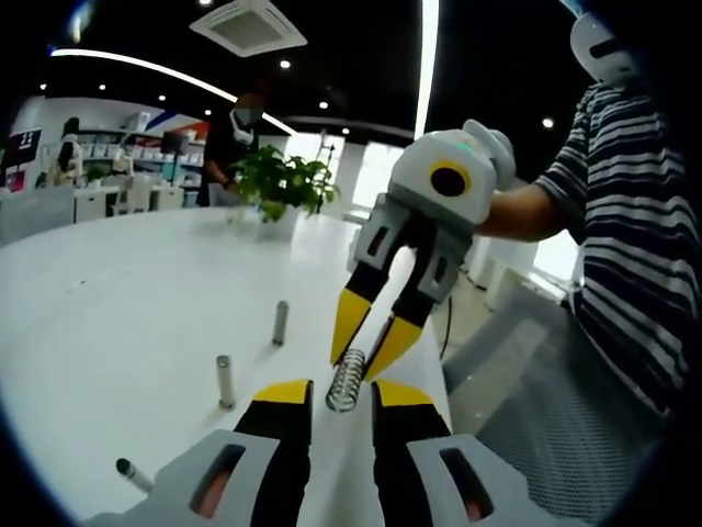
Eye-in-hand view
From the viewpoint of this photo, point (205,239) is 59.8 cm away.
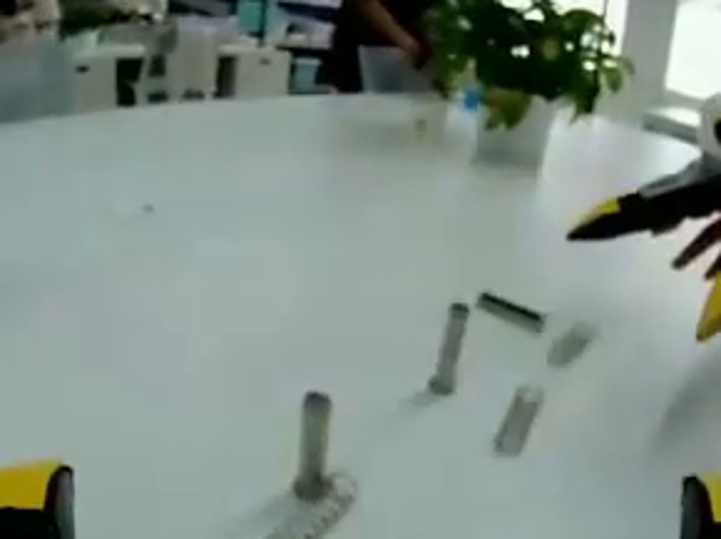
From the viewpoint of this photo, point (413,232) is 55.1 cm away.
